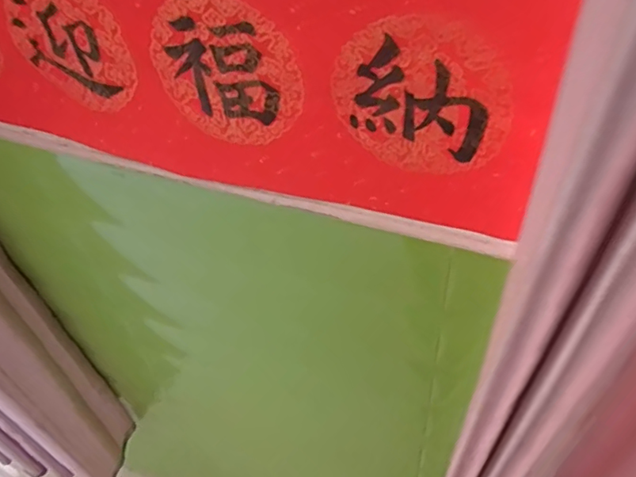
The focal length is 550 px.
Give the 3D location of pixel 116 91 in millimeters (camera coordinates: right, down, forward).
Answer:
(-170, -126, 463)

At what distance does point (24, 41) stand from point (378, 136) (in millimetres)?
306

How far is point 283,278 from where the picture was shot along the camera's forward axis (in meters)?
1.601

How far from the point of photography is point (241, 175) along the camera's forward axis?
0.474 m

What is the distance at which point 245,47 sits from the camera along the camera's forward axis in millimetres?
382

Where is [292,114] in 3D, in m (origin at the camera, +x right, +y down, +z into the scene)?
(-0.019, -0.095, 0.410)

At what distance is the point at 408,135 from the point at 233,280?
1.228 metres

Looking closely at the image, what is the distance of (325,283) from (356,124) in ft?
4.040

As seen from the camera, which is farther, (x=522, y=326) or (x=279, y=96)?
(x=279, y=96)

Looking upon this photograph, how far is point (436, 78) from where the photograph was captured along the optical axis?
346 mm

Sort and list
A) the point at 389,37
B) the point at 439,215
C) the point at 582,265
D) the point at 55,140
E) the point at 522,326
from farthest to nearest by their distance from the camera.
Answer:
the point at 55,140
the point at 439,215
the point at 389,37
the point at 522,326
the point at 582,265

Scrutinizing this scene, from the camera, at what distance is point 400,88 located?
36.2cm

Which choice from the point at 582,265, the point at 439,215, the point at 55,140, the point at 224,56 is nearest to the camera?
the point at 582,265

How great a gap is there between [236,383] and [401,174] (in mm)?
1356

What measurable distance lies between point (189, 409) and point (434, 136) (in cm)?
147.9

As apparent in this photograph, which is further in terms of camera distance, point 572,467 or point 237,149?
point 572,467

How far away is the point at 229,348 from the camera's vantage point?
163.6cm

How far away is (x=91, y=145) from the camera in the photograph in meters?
0.533

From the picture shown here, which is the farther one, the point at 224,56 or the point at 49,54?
the point at 49,54

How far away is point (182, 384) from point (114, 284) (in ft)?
3.052

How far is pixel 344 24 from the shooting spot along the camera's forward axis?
341 millimetres

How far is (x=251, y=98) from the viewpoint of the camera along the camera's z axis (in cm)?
41.1

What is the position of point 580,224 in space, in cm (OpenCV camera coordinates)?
(7.7, -0.4, 15.7)
